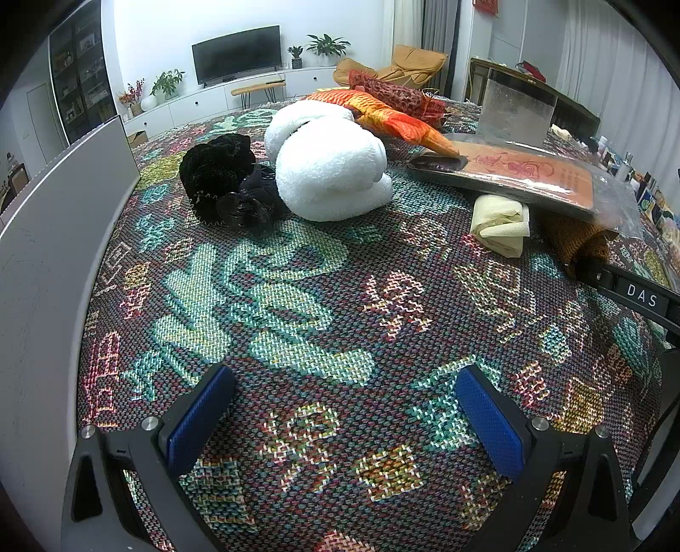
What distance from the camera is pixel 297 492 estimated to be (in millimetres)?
79

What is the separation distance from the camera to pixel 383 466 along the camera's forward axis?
0.09 metres

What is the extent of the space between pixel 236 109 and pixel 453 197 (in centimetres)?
265.8

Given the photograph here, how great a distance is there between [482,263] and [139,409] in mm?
213

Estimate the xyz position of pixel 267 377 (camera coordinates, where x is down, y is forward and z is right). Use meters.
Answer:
(0.038, 0.108, -0.034)

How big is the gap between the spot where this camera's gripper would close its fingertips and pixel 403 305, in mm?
42

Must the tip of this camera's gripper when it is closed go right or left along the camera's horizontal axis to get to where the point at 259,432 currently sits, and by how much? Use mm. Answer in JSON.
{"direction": "left", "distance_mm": 35}

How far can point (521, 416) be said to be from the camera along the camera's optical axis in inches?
2.63

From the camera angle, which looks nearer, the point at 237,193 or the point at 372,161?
the point at 372,161

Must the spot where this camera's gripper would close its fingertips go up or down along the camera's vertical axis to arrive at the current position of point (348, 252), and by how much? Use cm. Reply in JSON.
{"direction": "up", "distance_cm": 5.8}

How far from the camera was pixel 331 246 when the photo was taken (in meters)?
0.15

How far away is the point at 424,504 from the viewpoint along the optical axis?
2.93 inches

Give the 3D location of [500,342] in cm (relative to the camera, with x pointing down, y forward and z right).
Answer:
(2.6, 11.8, 8.2)

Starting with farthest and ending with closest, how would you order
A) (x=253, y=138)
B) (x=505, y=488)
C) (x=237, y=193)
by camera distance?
(x=253, y=138)
(x=237, y=193)
(x=505, y=488)

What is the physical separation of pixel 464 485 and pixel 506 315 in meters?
0.09

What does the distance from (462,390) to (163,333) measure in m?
0.15

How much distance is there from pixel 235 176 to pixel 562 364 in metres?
0.23

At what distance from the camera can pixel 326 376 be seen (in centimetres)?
10.9

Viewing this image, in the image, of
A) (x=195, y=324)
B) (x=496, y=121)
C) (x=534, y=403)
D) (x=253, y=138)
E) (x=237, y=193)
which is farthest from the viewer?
(x=253, y=138)

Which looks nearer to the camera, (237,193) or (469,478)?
(469,478)

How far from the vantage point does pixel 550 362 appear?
0.350ft

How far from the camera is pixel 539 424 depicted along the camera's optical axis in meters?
0.06

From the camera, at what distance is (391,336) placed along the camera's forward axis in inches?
4.76

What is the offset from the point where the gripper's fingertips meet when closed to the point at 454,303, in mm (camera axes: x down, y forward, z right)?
(-29, 1, 59)

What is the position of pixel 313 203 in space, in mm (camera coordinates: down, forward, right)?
(-47, 131, -16)

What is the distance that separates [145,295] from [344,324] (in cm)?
12.8

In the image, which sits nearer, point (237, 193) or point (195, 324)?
point (195, 324)
